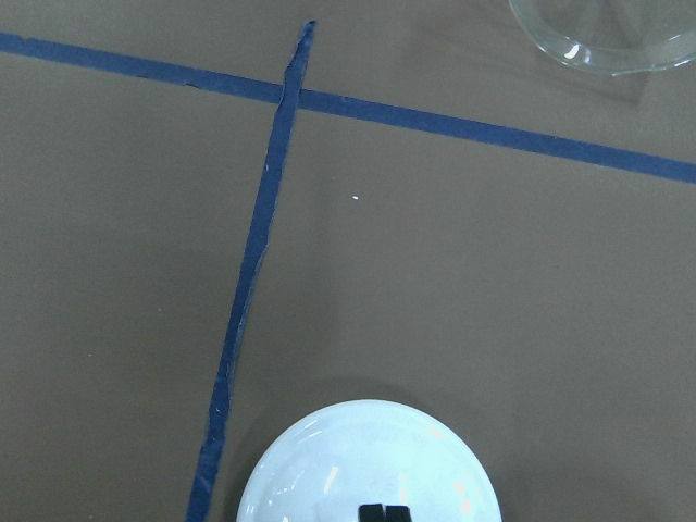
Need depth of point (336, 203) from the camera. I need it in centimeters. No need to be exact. 24 centimetres
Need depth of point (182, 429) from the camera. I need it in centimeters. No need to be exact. 22 centimetres
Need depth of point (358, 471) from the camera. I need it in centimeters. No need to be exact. 21 centimetres
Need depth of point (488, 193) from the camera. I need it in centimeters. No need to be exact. 24 centimetres
